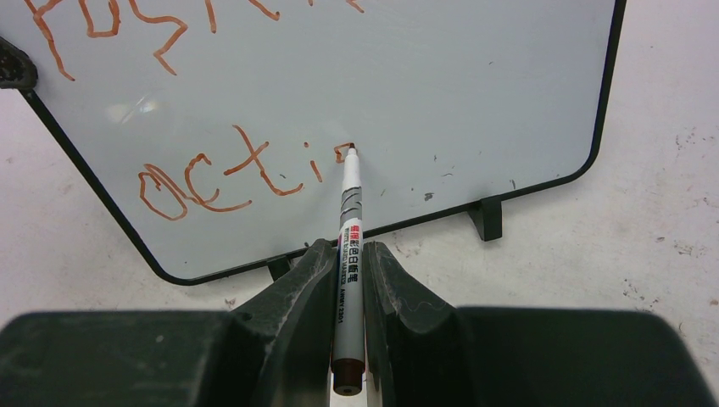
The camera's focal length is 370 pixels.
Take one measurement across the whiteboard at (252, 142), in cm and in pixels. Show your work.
Real size ≈ 31.0 cm
Endpoints: (60, 142), (597, 142)
Apparent size = 597 - 60 = 537 px
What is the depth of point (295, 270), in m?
0.10
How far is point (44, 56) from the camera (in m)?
0.16
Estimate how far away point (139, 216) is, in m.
0.21
